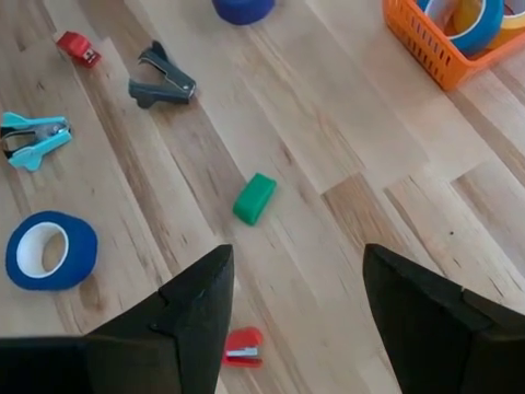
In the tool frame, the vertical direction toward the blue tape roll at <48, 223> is down.
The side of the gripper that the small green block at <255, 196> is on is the left.
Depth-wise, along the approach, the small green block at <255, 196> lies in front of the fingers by 6.2 inches.
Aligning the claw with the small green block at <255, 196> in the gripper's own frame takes 0.9 inches left and 1.5 inches down.
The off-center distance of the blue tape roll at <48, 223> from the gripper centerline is 7.3 inches left.
